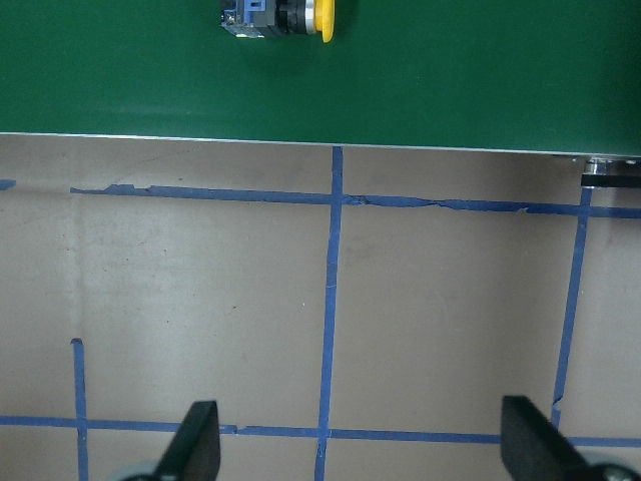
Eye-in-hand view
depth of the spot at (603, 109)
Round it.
~36 cm.

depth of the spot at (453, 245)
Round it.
~45 cm.

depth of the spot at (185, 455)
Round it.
~11 cm.

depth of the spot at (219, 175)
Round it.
~44 cm.

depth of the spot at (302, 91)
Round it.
~35 cm.

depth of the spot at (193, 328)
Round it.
~46 cm.

